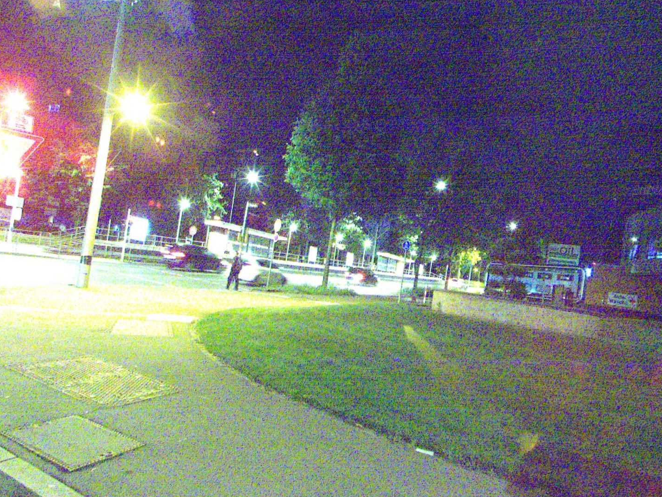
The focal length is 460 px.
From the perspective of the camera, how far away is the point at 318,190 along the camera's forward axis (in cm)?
2476

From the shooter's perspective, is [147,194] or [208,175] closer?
[208,175]

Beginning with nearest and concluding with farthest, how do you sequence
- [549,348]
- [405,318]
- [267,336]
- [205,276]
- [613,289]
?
[549,348] < [267,336] < [405,318] < [205,276] < [613,289]

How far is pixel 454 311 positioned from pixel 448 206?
28.0 m

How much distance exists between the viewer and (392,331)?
6.96 m

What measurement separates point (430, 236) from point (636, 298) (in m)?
36.4

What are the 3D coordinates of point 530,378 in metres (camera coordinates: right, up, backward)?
(2.33, -1.46, -5.37)

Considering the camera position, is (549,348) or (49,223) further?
(49,223)

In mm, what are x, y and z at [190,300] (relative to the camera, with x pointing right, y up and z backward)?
(-4093, -1446, -13064)

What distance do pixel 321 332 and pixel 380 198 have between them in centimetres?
2032

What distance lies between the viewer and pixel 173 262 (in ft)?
88.8

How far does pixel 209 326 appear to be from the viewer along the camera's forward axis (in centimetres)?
826

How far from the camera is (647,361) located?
243 inches

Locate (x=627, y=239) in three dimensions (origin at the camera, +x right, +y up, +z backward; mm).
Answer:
(35437, 978, -55922)

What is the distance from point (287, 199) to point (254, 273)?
50.2 metres

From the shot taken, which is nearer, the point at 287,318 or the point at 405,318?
the point at 405,318

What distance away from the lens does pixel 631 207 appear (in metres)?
57.3

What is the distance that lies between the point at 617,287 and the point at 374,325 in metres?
60.3

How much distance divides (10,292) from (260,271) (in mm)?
14549

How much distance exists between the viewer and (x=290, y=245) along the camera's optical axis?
2904 inches

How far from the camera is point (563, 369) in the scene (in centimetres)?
564

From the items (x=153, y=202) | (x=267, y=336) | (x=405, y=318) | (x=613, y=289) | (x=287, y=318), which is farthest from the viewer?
(x=153, y=202)

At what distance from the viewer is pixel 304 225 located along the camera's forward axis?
2965 inches
